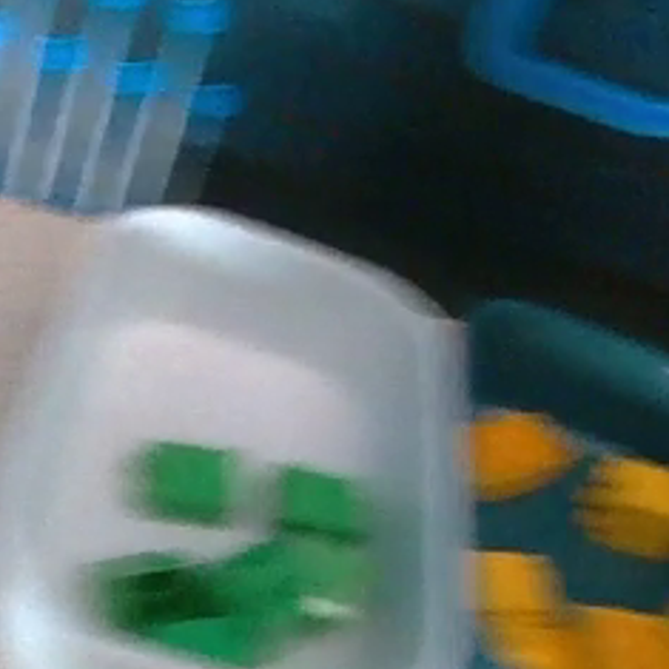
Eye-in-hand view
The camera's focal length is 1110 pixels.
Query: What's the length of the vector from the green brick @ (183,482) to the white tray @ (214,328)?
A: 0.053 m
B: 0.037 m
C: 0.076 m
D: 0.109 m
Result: D
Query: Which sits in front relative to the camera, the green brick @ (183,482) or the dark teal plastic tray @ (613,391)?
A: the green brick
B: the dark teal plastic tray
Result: A
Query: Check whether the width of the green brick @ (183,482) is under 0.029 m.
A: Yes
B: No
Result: B
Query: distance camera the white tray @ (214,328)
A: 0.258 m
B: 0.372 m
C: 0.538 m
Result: C
